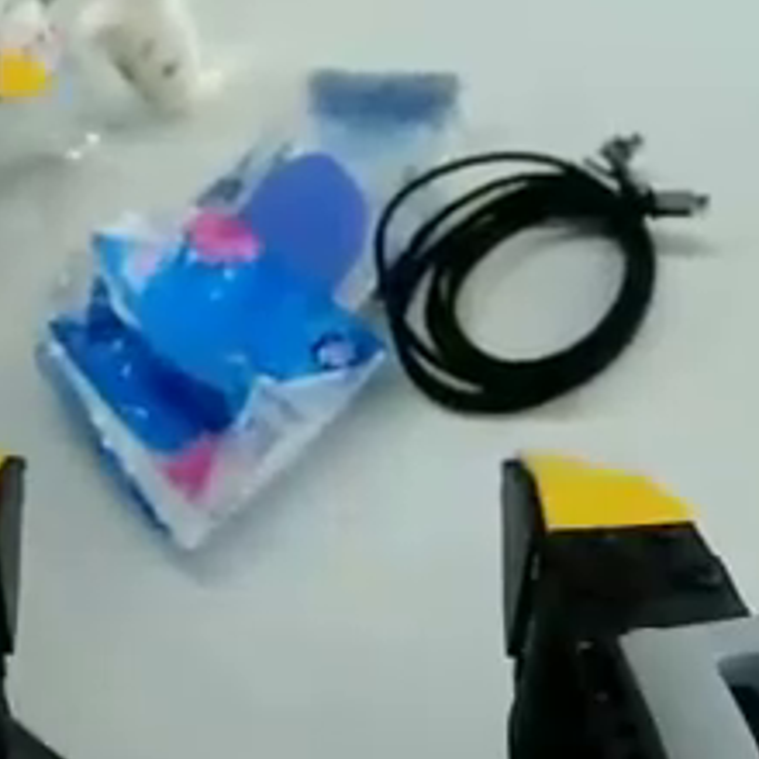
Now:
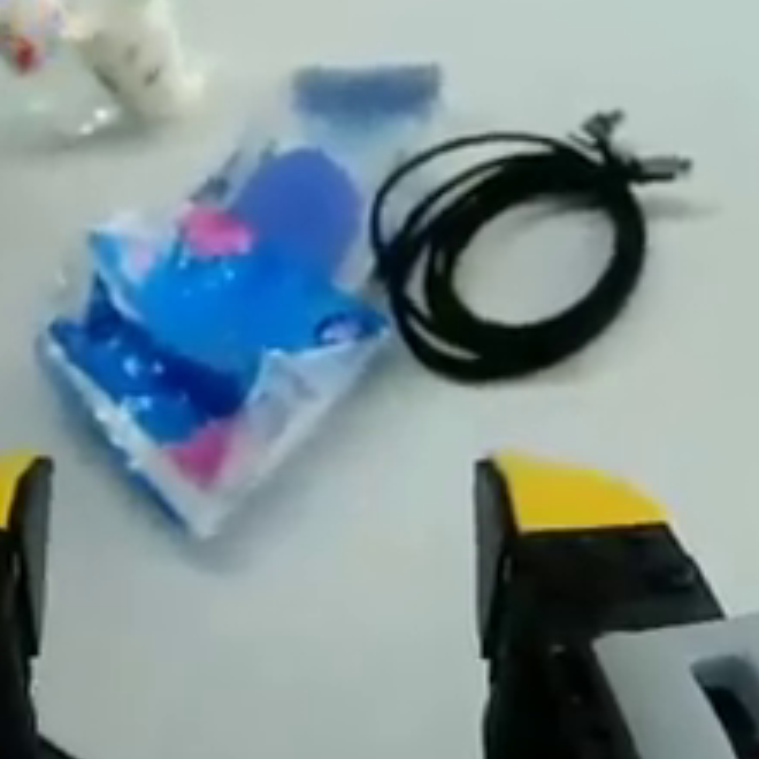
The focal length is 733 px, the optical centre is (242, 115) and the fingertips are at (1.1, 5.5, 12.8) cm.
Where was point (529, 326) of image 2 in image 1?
[530, 361]
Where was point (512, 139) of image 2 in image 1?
[525, 159]
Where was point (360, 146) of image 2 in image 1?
[373, 154]
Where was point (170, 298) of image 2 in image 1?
[170, 306]
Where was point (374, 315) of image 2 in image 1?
[371, 339]
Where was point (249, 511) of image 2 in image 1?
[235, 528]
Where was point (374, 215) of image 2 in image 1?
[379, 232]
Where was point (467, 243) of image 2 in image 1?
[472, 267]
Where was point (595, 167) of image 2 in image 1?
[609, 194]
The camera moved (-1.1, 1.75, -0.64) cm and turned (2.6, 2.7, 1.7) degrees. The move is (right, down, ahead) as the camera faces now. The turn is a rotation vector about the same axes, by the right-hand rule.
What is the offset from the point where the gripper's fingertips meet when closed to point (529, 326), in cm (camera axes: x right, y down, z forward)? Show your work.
Match in image 1: (530, 361)
Lens distortion: large, but it has little effect on this depth
Corrected for the turn = (530, 361) rotated by (-2.6, -2.7, -1.7) degrees = (503, 386)
Parallax in y = 386 − 326 = 60 px
Pixels from centre = 386 − 115 = 271 px
Depth = (focal length × move down − pixels from centre × move ahead) ÷ parallax = (733 × 1.75 − 271 × (-0.64)) ÷ 60 = (1282.75 − (-173.44)) ÷ 60 = 1456.19 ÷ 60 = 24.3 cm
Right of the camera ≈ 10.3 cm
Down from the camera ≈ 7.6 cm
From the fingertips = (right, down, depth) − fingertips = (10.3, 7.6, 24.3) − (1.1, 5.5, 12.8) = (9.2, 2.1, 11.5) cm
Between the fingers? no
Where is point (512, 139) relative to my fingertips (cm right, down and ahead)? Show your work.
Match in image 1: (525, 159)
Lens distortion: large, but it has little effect on this depth
Corrected for the turn = (525, 159) rotated by (-2.6, -2.7, -1.7) degrees = (489, 184)
Parallax in y = 184 − 139 = 45 px
Pixels from centre = 184 − 115 = 69 px
Depth = (focal length × move down − pixels from centre × move ahead) ÷ parallax = (733 × 1.75 − 69 × (-0.64)) ÷ 45 = (1282.75 − (-44.16)) ÷ 45 = 1326.91 ÷ 45 = 29.5 cm
Right of the camera ≈ 11.4 cm
Down from the camera ≈ 1.0 cm
From the fingertips = (right, down, depth) − fingertips = (11.4, 1.0, 29.5) − (1.1, 5.5, 12.8) = (10.3, -4.5, 16.7) cm
Between the fingers? no
